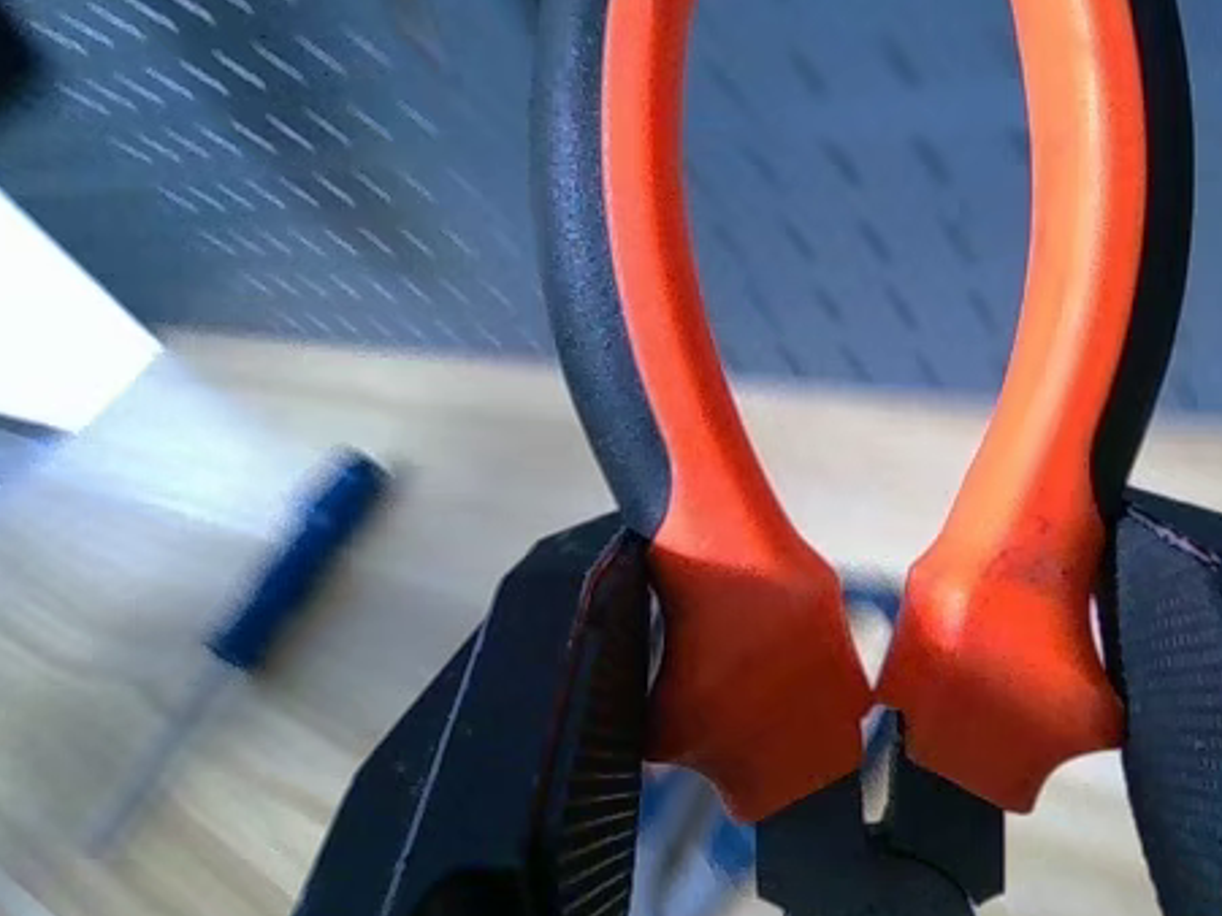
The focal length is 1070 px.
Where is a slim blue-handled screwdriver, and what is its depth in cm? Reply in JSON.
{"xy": [348, 494], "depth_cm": 41.4}
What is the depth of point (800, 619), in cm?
8.5
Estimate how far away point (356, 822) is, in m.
0.063
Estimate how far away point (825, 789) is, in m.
0.089
